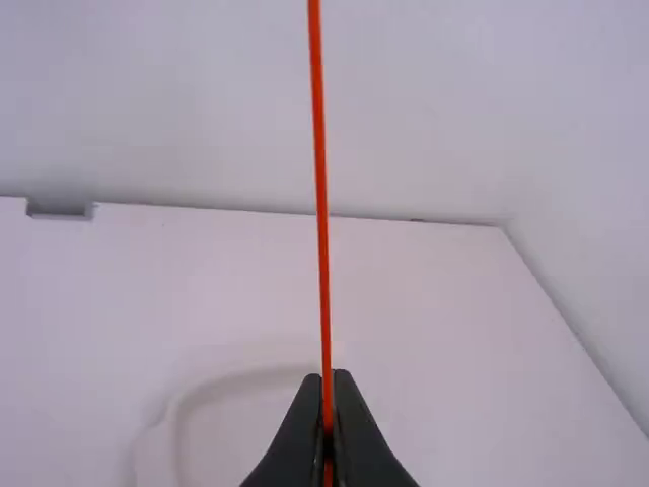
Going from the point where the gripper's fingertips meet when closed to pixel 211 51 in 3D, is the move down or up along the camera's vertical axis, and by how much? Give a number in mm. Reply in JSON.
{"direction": "up", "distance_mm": 243}

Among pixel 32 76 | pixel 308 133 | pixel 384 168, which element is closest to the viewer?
pixel 32 76

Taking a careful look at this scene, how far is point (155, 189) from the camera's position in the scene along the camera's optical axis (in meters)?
0.53

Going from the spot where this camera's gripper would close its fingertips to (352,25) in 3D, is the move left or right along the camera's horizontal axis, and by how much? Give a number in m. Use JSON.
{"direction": "right", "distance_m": 0.029}

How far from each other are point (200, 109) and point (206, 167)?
0.09 m

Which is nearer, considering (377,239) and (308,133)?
(308,133)

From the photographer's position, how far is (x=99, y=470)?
327mm

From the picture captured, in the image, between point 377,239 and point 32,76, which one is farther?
point 377,239

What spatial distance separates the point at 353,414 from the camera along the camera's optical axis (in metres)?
0.07

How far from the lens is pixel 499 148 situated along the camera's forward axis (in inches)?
26.94

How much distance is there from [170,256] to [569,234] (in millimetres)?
702

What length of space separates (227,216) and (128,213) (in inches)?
5.05

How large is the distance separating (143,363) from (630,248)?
0.75 meters

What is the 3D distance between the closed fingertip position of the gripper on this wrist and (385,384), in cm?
42.7

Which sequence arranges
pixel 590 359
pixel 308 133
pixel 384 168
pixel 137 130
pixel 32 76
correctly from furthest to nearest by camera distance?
1. pixel 590 359
2. pixel 384 168
3. pixel 308 133
4. pixel 137 130
5. pixel 32 76

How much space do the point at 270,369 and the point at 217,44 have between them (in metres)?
0.34

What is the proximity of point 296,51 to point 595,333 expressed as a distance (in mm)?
691

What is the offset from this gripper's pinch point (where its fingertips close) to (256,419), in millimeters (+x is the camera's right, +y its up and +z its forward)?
(-71, -139, 306)

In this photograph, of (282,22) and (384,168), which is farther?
(384,168)

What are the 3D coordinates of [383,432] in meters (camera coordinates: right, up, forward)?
(0.066, -0.209, 0.450)

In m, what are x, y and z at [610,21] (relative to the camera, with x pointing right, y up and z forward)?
(0.395, 0.313, 0.546)

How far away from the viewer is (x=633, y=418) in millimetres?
650

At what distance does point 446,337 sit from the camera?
58.9 cm

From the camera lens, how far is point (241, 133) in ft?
1.66

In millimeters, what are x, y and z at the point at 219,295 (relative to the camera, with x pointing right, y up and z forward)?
(-128, -57, 479)

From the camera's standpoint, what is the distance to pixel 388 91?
20.71 inches

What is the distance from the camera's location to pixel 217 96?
1.501 ft
